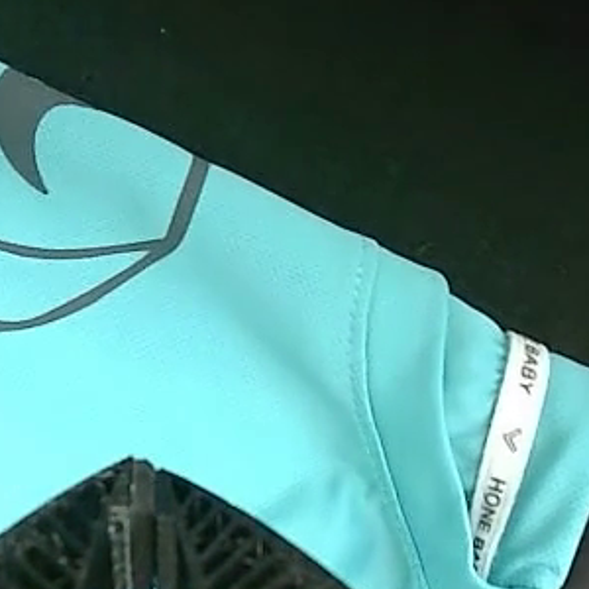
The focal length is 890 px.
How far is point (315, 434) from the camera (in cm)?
23.2
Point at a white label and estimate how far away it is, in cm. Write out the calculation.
Pixel: (507, 458)
Edge pixels: (481, 576), (531, 341)
Size in the image = √((531 − 481)² + (576 − 341)²) = 240 px
Real size ≈ 6.0 cm
Depth = focal length × real size ÷ size in the image = 890 × 6.0 ÷ 240 = 22.2 cm
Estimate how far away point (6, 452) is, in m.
0.23
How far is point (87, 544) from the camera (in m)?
0.11
